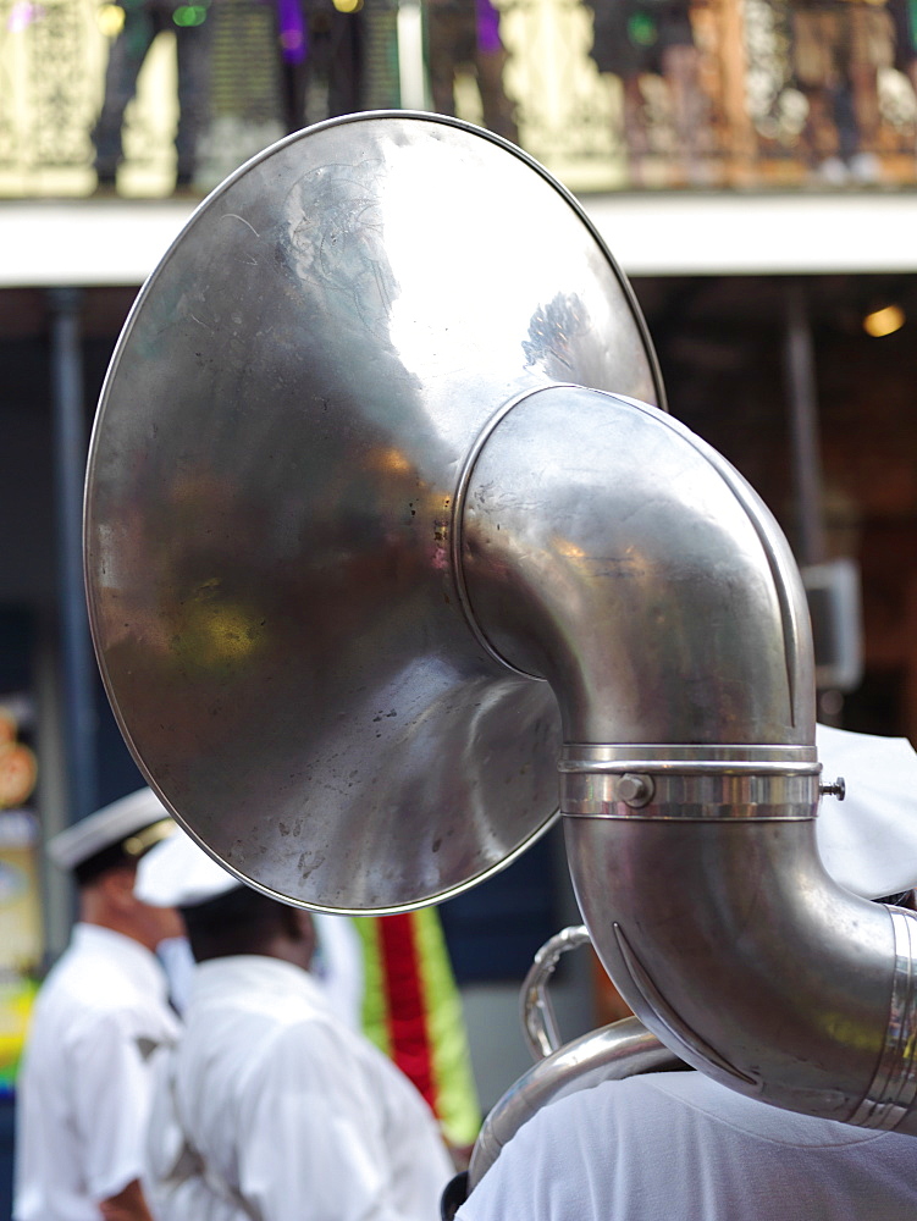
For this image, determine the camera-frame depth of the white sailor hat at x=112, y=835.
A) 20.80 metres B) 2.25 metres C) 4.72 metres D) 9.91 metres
C)
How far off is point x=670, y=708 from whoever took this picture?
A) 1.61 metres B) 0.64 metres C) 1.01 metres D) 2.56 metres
D)
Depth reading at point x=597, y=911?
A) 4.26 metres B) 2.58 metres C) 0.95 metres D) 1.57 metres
B)
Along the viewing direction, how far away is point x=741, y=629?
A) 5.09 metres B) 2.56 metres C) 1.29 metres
B)
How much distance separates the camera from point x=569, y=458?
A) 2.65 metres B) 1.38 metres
A)
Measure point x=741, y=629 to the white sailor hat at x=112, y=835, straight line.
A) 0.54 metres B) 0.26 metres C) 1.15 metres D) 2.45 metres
D)
